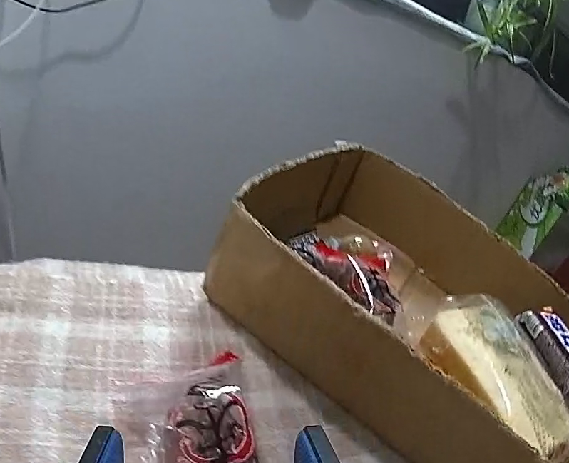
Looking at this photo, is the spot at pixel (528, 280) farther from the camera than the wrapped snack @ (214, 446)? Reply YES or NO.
YES
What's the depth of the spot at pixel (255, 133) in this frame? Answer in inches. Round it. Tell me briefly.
From where the picture was taken, the spot at pixel (255, 133) is about 24 in away.
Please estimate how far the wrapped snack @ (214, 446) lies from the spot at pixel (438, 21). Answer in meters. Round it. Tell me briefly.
From the wrapped snack @ (214, 446) to the spot at pixel (438, 21) it is 0.65 m.
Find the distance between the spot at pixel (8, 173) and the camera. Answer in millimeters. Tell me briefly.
From where the picture was taken, the spot at pixel (8, 173) is about 530 mm away.
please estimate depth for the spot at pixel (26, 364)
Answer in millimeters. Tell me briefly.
The camera sees the spot at pixel (26, 364) at a depth of 154 mm.
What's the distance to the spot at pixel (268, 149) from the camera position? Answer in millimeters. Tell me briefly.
From the viewpoint of this photo, the spot at pixel (268, 149) is 639 mm away.
